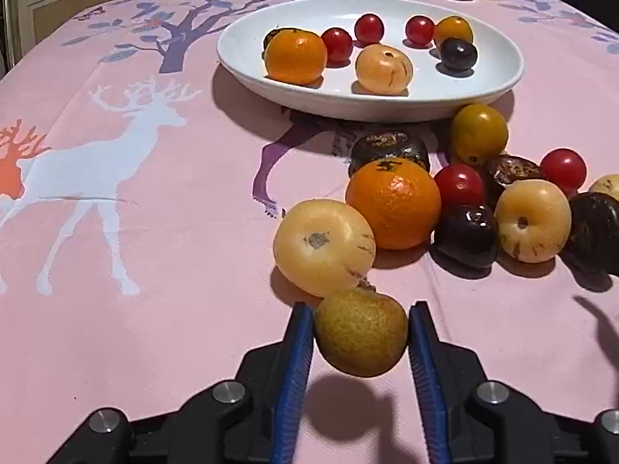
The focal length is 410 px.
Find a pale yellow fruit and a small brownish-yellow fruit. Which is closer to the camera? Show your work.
Pale yellow fruit: at (325, 245), depth ≈ 16.3 cm
Small brownish-yellow fruit: at (359, 327), depth ≈ 11.2 cm
Comparison: 11.2 < 16.3
Closer to the camera: small brownish-yellow fruit
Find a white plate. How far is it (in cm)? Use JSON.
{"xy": [344, 105], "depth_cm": 24.3}
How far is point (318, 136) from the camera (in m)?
0.270
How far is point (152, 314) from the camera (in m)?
0.165
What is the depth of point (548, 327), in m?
0.172
